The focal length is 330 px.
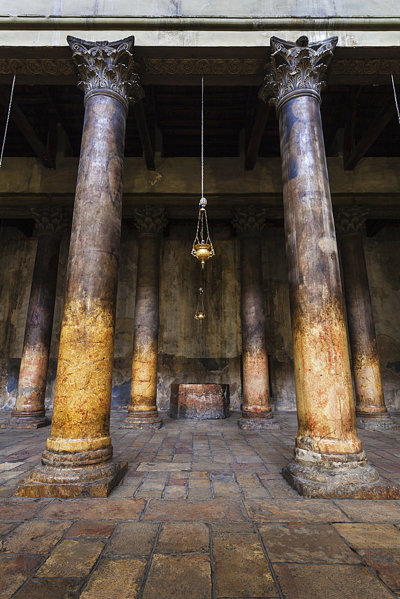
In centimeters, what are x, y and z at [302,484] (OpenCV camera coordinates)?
(103, 187, 335)

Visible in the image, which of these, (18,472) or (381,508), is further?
(18,472)

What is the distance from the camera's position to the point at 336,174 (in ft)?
29.6

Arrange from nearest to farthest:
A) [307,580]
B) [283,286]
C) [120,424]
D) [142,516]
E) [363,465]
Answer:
[307,580]
[142,516]
[363,465]
[120,424]
[283,286]

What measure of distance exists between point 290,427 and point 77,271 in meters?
6.44

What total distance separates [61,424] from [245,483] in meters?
2.13

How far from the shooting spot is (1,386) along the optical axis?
11.6 meters

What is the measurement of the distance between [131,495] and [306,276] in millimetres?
3045

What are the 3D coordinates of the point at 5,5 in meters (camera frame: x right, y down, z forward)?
(-2.99, -4.52, 5.11)

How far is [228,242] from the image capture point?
1302cm

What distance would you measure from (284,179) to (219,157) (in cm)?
530

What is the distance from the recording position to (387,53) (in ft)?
16.5

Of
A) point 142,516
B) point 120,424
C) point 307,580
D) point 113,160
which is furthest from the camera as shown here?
point 120,424

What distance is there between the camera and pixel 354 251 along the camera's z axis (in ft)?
30.2

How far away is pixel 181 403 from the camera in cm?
933

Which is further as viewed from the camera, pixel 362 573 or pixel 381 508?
pixel 381 508

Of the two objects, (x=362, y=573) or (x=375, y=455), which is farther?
(x=375, y=455)

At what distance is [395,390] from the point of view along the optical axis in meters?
11.7

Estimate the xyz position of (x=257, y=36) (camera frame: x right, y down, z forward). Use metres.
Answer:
(0.87, -3.94, 4.98)

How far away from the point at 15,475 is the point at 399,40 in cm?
796

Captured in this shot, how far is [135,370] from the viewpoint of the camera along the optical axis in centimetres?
834

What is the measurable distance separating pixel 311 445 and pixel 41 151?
8.75 meters

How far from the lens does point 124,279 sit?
495 inches
